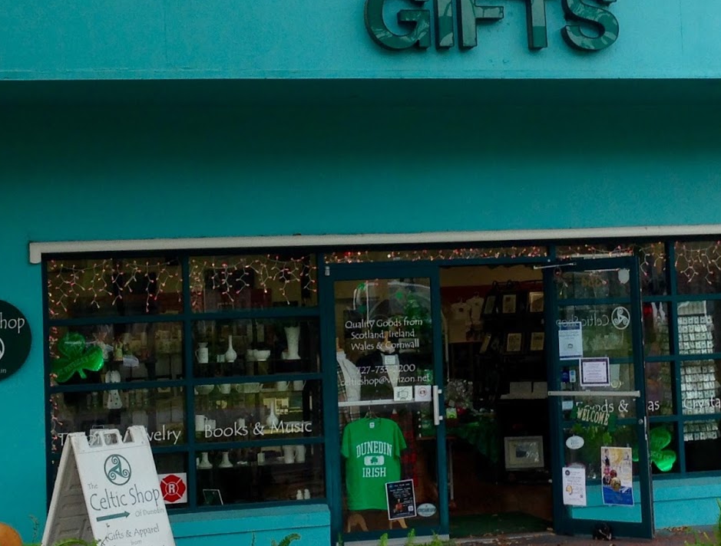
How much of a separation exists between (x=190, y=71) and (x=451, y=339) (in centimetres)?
564

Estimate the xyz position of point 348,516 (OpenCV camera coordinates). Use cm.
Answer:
(-8, 183, 1111)

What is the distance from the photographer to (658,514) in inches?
448

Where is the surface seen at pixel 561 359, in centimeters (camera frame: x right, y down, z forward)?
(157, 67, 1137)

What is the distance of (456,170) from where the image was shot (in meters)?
11.1

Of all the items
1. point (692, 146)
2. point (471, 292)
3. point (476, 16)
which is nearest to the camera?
point (476, 16)

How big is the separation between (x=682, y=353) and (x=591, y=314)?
0.91 meters

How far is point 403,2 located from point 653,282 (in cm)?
344

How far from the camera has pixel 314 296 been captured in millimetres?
11095

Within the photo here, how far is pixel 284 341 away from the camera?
1110 centimetres

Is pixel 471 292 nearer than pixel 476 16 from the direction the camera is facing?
No

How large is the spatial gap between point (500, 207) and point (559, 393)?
1522 millimetres

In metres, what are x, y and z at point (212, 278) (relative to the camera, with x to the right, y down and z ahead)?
(-1.11, 0.04, 10.93)

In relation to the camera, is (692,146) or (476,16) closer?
(476,16)

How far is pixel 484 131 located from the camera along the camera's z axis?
1117 cm

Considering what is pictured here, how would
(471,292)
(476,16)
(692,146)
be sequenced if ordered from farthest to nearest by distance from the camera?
(471,292), (692,146), (476,16)

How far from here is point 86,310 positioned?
1074 cm

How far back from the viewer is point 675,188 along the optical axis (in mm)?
11434

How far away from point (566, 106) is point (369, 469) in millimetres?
3181

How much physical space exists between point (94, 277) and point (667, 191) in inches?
176

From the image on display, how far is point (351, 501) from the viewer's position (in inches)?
437

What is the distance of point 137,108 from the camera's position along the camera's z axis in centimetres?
1058

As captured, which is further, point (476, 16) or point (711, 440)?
point (711, 440)
